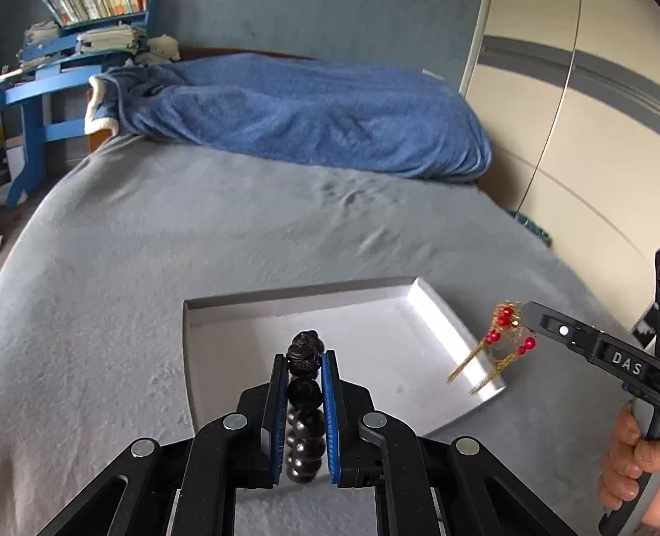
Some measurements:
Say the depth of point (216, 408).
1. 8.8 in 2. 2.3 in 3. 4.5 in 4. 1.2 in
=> 1
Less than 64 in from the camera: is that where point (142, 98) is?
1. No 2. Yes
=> 2
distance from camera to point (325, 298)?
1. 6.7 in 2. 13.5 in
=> 2
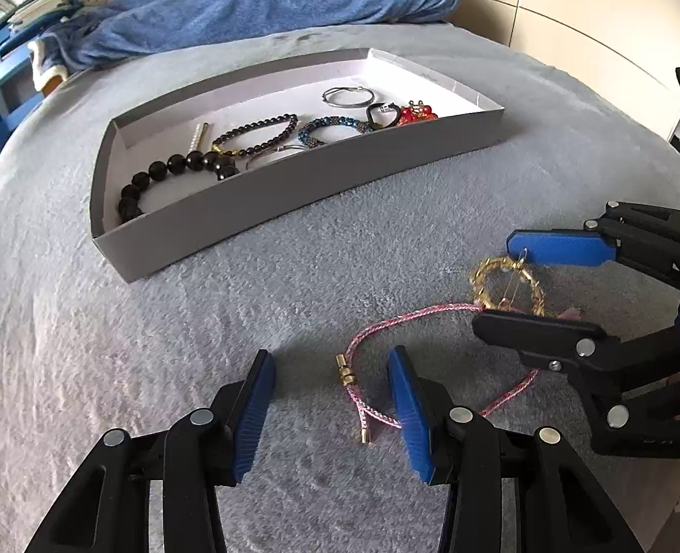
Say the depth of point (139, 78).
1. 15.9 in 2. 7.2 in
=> 1
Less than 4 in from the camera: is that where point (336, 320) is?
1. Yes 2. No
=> 2
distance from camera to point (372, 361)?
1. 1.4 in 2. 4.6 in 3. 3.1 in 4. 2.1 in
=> 2
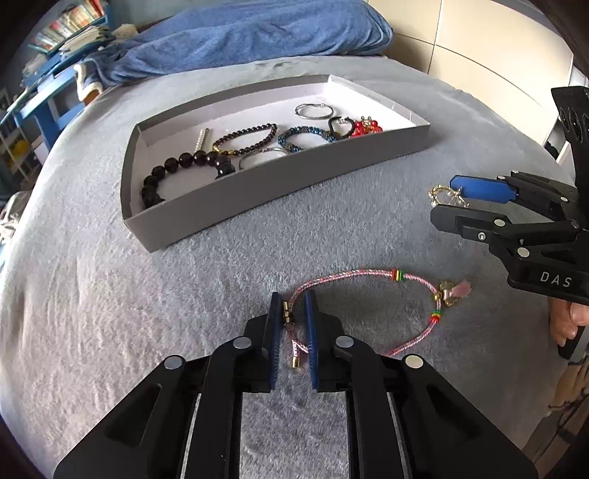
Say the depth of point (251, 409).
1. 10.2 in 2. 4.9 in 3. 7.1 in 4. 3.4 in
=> 4
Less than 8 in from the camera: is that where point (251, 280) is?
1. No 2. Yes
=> 2
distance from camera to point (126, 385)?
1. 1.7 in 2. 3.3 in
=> 2
